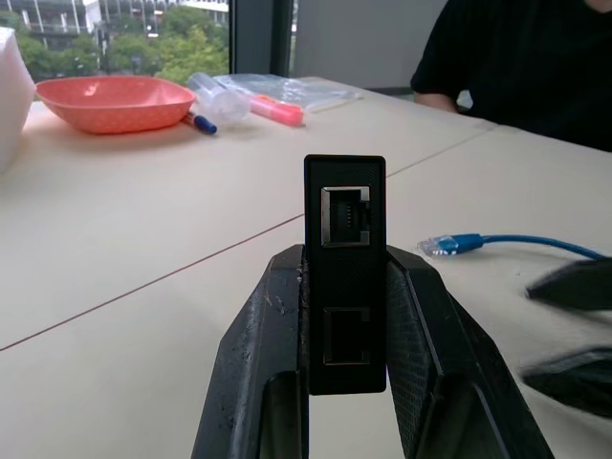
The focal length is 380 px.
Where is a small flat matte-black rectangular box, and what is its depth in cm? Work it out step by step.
Position in the image: (344, 272)
Edges: (345, 155), (348, 393)
Apparent span = √((348 − 345)² + (393 − 155)²) = 238 px
Physical span ≈ 5.6 cm
Depth = focal length × physical span ÷ apparent span = 380 × 5.6 ÷ 238 = 8.9 cm
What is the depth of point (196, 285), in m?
0.231
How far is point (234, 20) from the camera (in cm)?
84.6
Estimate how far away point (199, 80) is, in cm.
53.8
